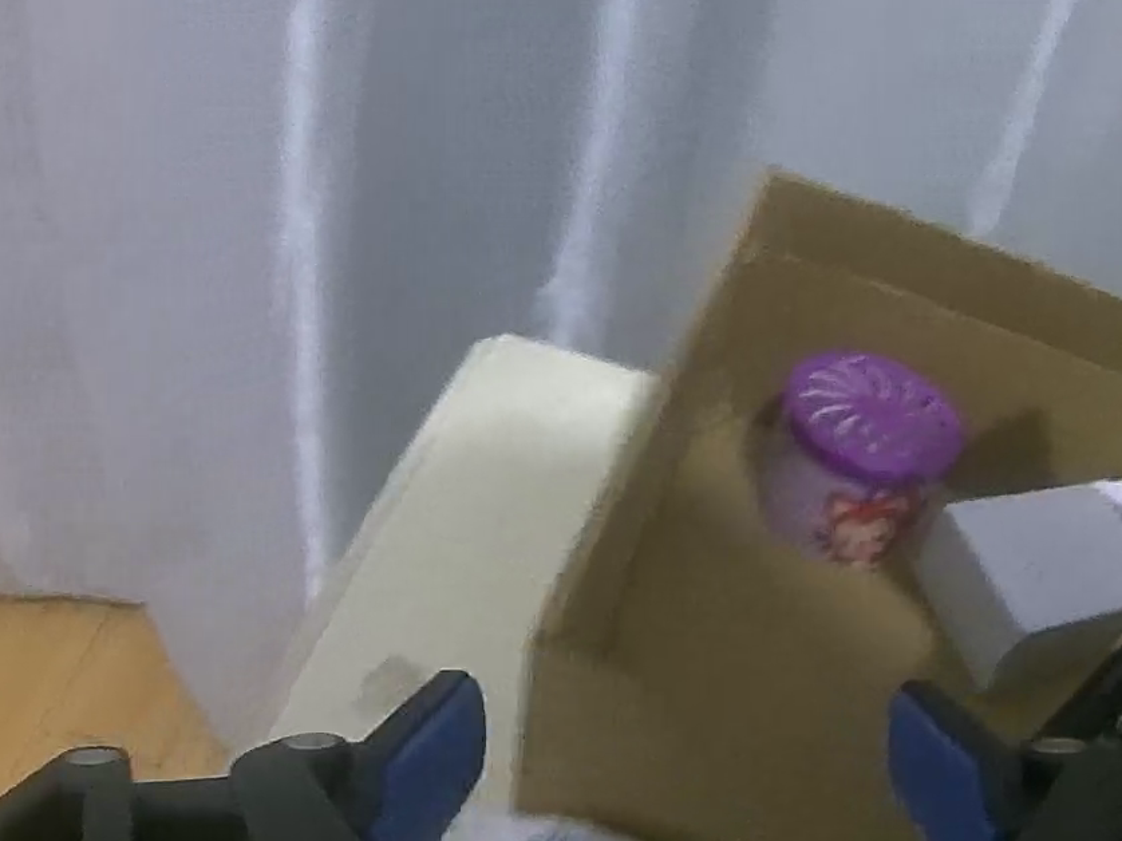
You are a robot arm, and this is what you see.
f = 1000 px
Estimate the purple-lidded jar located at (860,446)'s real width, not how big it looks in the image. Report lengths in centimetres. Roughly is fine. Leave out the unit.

6

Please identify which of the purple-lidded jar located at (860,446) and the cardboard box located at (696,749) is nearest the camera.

cardboard box

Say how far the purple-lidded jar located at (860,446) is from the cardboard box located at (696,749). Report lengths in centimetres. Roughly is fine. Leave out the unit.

18

